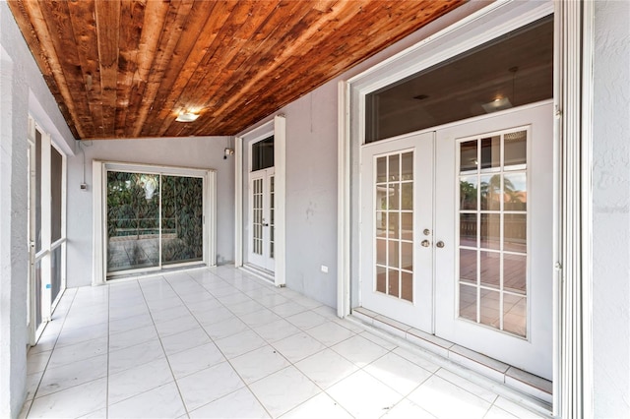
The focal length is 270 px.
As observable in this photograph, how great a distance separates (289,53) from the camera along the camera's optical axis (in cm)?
263

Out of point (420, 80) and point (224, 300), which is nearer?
point (420, 80)

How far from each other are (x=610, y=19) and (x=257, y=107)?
3.76 metres

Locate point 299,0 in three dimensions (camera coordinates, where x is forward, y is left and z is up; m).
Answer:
(1.92, 0.11, 1.47)

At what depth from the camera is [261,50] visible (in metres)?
2.51

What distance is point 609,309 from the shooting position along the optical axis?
154 cm

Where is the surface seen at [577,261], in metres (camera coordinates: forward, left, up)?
(1.62, -1.55, -0.31)

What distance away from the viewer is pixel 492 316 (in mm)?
2242

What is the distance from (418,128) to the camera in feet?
8.98

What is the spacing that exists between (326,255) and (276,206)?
4.46 feet

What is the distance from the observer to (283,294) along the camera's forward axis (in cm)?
411

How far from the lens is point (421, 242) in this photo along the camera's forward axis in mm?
2680

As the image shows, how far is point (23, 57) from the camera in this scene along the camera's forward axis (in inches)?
76.2

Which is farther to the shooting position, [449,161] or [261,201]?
[261,201]

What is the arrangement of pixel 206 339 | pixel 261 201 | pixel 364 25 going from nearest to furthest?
1. pixel 364 25
2. pixel 206 339
3. pixel 261 201

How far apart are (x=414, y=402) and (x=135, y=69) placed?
3564 millimetres

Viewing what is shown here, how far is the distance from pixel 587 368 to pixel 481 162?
150 cm

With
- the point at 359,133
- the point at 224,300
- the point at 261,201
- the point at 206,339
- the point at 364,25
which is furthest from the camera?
the point at 261,201

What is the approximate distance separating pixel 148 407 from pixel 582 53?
346 cm

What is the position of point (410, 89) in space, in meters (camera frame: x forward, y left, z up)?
(2.84, -1.00, 1.24)

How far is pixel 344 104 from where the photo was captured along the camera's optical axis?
3193 mm

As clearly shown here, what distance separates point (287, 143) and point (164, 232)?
3.21 meters

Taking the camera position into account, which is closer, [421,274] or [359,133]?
[421,274]
